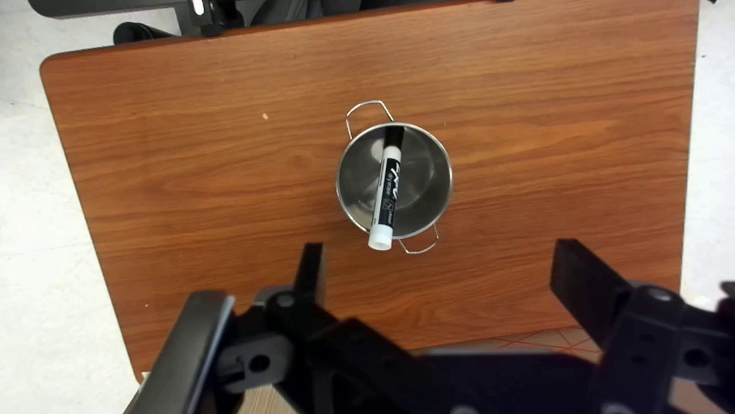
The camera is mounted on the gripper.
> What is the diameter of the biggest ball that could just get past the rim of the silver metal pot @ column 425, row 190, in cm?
~8.9 cm.
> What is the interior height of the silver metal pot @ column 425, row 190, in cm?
~7.1 cm.
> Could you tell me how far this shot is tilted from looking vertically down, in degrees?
~16°.
